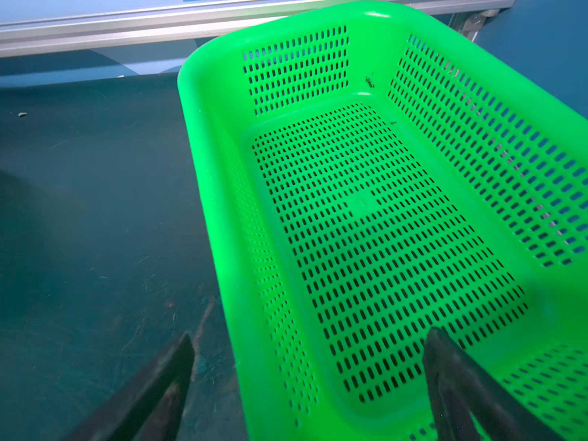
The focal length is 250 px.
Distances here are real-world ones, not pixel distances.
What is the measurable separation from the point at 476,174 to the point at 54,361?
15.77 inches

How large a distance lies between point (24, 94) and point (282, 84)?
41.6 cm

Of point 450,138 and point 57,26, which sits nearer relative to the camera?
point 450,138

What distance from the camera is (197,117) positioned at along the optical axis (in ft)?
0.640

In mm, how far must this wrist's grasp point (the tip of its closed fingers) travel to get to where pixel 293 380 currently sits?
52

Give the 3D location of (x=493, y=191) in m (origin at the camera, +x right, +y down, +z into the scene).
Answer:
(0.187, -0.026, 0.225)

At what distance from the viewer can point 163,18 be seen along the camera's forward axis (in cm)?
30.5

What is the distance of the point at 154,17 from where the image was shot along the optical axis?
0.997 feet

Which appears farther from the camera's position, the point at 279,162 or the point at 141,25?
the point at 141,25

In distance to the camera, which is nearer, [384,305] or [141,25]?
[384,305]

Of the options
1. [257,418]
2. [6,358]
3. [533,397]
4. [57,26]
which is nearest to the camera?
[257,418]

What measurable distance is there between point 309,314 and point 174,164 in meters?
0.227

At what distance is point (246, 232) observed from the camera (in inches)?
6.65

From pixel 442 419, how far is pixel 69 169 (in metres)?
0.411

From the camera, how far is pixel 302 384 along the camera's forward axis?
5.95 inches

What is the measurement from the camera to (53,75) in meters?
0.394

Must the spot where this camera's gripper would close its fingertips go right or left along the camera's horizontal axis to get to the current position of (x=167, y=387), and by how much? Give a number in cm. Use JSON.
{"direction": "left", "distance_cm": 3.9}

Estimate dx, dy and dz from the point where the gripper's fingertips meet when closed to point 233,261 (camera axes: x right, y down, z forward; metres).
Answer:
(-0.035, -0.024, 0.042)

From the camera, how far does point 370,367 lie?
7.57 inches

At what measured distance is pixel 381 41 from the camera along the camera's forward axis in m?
0.279

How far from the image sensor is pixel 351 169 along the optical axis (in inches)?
10.79

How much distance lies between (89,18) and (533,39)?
565 millimetres

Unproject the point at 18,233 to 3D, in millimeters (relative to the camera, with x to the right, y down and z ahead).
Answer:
(-291, 12, 269)

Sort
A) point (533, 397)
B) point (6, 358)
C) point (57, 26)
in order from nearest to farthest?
point (533, 397) → point (6, 358) → point (57, 26)

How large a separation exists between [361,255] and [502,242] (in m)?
0.132

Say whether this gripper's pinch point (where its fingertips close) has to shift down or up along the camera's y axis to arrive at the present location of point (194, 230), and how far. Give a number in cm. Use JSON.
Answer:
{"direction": "up", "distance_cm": 3.5}

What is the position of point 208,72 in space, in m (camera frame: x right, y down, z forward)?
(-0.086, -0.141, 0.243)
